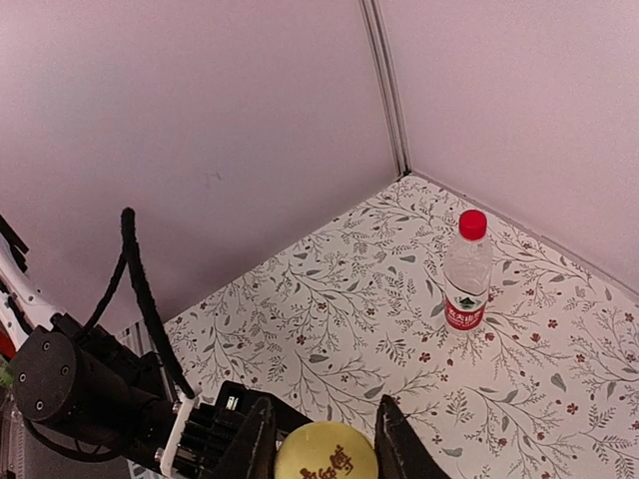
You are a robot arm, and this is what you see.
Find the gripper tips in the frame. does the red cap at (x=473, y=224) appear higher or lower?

higher

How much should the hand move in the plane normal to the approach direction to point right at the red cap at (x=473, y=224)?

right 16.3cm, down 4.4cm

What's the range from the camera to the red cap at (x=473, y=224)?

~33.9cm

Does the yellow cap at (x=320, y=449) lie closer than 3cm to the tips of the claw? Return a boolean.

true

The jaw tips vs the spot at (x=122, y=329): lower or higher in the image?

lower

